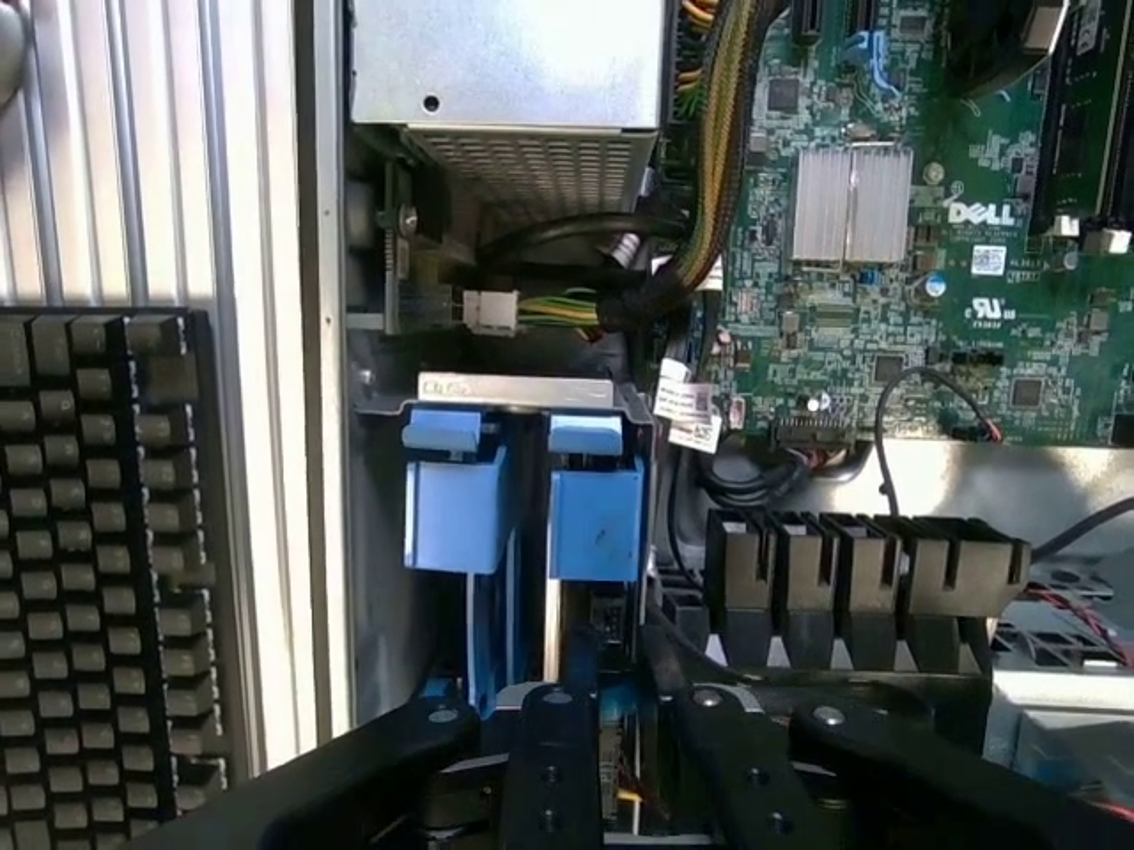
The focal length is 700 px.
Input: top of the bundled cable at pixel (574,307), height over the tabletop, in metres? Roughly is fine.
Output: Approx. 0.10 metres.
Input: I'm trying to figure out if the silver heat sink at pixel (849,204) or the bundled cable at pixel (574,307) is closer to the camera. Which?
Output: The bundled cable.
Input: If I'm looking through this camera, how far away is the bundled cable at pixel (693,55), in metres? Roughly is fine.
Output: Approx. 0.25 metres.
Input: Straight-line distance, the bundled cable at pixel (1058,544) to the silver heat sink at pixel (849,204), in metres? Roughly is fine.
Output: Approx. 0.16 metres.
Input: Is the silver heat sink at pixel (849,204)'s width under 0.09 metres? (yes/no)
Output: Yes.
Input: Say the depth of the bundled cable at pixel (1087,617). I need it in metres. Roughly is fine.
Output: Approx. 0.26 metres.
